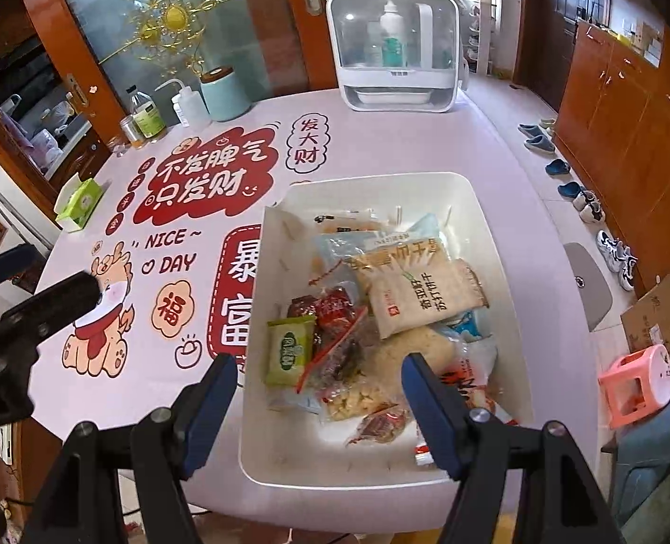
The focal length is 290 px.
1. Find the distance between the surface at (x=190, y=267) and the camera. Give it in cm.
40.3cm
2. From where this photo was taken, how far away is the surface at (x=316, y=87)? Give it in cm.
67.3cm
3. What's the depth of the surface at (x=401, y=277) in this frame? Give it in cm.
28.1cm
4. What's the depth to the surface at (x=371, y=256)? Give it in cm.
29.0cm
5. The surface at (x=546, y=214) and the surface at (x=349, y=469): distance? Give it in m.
0.456m
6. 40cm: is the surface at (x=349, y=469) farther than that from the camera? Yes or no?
no
